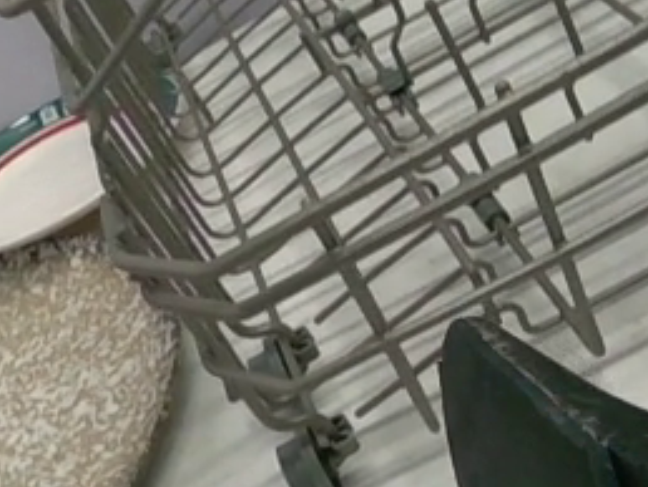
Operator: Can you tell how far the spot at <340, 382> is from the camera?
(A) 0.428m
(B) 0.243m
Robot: A
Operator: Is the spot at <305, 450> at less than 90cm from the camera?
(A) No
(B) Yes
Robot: B
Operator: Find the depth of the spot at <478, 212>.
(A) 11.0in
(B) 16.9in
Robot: B
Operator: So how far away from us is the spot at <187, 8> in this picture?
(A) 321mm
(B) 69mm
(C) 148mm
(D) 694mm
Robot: D
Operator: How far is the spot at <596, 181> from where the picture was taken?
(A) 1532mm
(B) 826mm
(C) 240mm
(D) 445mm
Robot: D
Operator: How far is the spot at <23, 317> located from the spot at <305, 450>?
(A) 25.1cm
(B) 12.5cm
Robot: A
